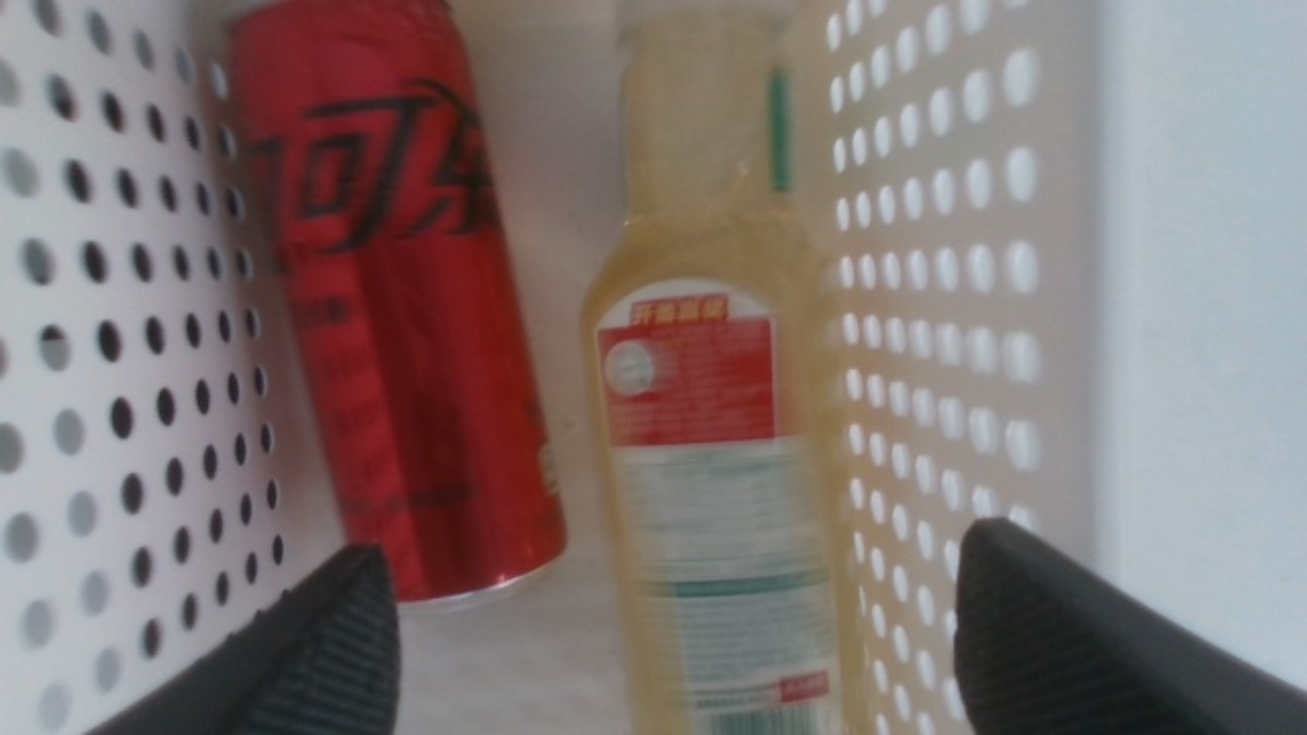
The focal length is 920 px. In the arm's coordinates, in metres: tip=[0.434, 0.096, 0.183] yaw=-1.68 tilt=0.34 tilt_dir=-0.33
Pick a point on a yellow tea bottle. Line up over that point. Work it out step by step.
Yellow tea bottle: at (713, 409)
Spot straight below the gripper: (647, 494)
Error right in the image: about 0.015 m
Error up in the image: about 0.019 m
Image right, in the arm's axes = (cos(yaw), sin(yaw)) = (cos(-1.68), sin(-1.68)) = (-0.109, -0.994)
Image up, in the arm's axes = (-sin(yaw), cos(yaw)) = (0.994, -0.109)
Move = error right * image right + error up * image up = 0.015 * (-0.109, -0.994) + 0.019 * (0.994, -0.109) = (0.017, -0.017) m
Target = tip + move = (0.434, 0.096) + (0.017, -0.017) = (0.451, 0.079) m
Length of the move = sqrt(0.017^2 + (-0.017)^2) = 0.024 m
Lined up to begin with (within 0.02 m)? 0.024 >= 0.02, so no
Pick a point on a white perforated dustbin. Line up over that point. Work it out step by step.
White perforated dustbin: at (940, 286)
Spot straight below the gripper: (647, 494)
Error right in the image: about 0.064 m
Error up in the image: about 0.043 m
Image right, in the arm's axes = (cos(yaw), sin(yaw)) = (cos(-1.68), sin(-1.68)) = (-0.109, -0.994)
Image up, in the arm's axes = (-sin(yaw), cos(yaw)) = (0.994, -0.109)
Move = error right * image right + error up * image up = 0.064 * (-0.109, -0.994) + 0.043 * (0.994, -0.109) = (0.036, -0.068) m
Target = tip + move = (0.434, 0.096) + (0.036, -0.068) = (0.470, 0.028) m
Length of the move = sqrt(0.036^2 + (-0.068)^2) = 0.077 m
Lined up to begin with (within 0.02 m)? 0.077 >= 0.02, so no
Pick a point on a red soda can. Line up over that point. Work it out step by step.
Red soda can: at (389, 307)
Spot straight below the gripper: (647, 494)
Error right in the image: about -0.058 m
Error up in the image: about 0.044 m
Image right, in the arm's axes = (cos(yaw), sin(yaw)) = (cos(-1.68), sin(-1.68)) = (-0.109, -0.994)
Image up, in the arm's axes = (-sin(yaw), cos(yaw)) = (0.994, -0.109)
Move = error right * image right + error up * image up = -0.058 * (-0.109, -0.994) + 0.044 * (0.994, -0.109) = (0.050, 0.053) m
Target = tip + move = (0.434, 0.096) + (0.050, 0.053) = (0.484, 0.149) m
Length of the move = sqrt(0.050^2 + 0.053^2) = 0.073 m
Lined up to begin with (within 0.02 m)? 0.073 >= 0.02, so no
